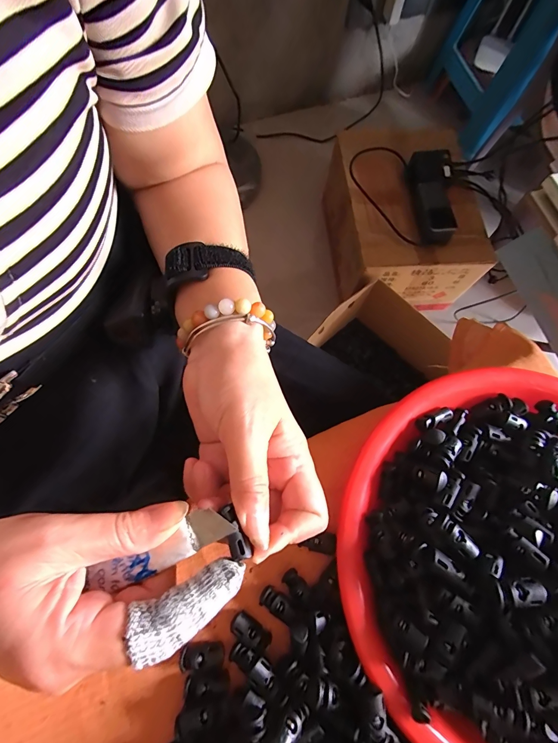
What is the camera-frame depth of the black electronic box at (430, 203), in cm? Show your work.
Edges: (426, 151), (434, 245)
Physical span across the view ≈ 20.0 cm
Apparent span = sqrt((434 - 426)^2 + (245 - 151)^2) = 94 px
Focal length ≈ 340 px
Depth = focal length * physical span / apparent span = 340 * 20.0 / 94 = 72.3 cm
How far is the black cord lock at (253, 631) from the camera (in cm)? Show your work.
Edges: (232, 619), (267, 647)
Physical span across the view ≈ 2.9 cm
Apparent span = sqrt((267 - 232)^2 + (647 - 619)^2) = 45 px
Depth = focal length * physical span / apparent span = 340 * 2.9 / 45 = 21.9 cm
